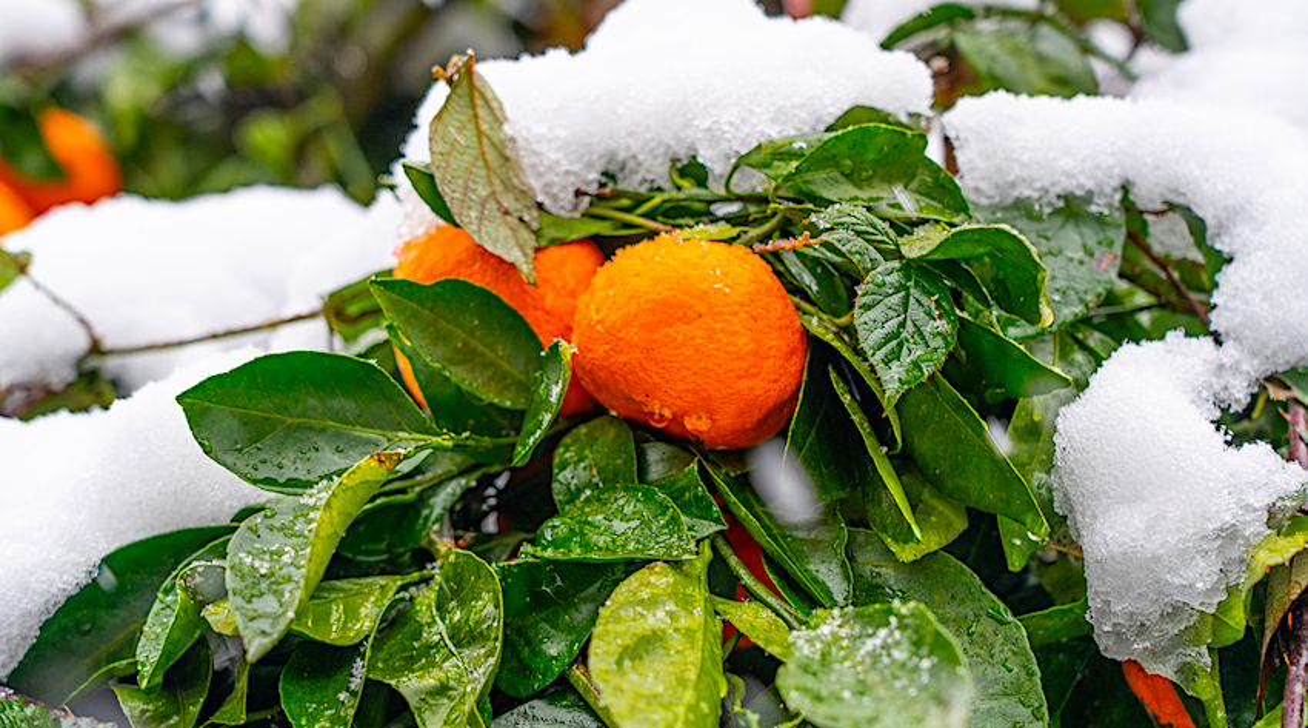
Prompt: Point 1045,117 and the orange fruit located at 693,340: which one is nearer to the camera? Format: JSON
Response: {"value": "orange fruit located at 693,340"}

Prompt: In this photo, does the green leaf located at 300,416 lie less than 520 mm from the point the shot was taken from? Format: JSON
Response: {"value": true}

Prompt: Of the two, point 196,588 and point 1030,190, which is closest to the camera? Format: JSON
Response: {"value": "point 196,588"}

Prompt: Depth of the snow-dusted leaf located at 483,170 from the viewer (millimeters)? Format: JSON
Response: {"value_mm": 301}

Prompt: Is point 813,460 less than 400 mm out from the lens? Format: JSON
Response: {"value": true}

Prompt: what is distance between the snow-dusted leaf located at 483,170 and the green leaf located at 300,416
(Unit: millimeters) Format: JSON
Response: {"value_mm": 90}

